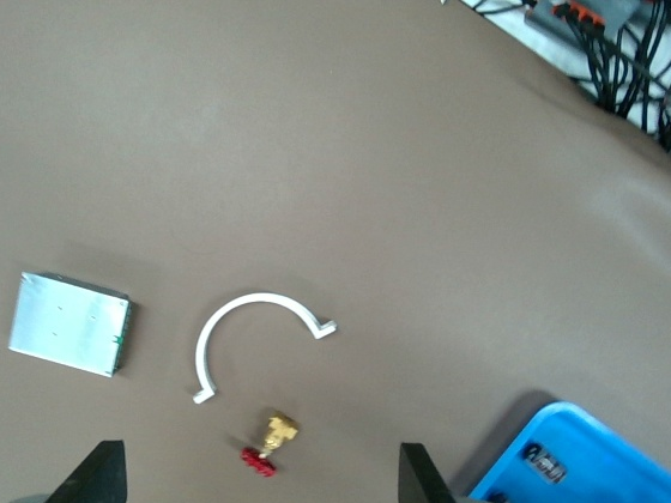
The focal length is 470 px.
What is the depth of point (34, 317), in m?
0.561
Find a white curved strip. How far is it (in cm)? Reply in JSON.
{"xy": [320, 329], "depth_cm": 57.2}
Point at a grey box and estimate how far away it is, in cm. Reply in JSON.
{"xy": [70, 322], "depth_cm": 56.0}
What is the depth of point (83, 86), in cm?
55.8
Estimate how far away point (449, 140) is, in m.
0.563
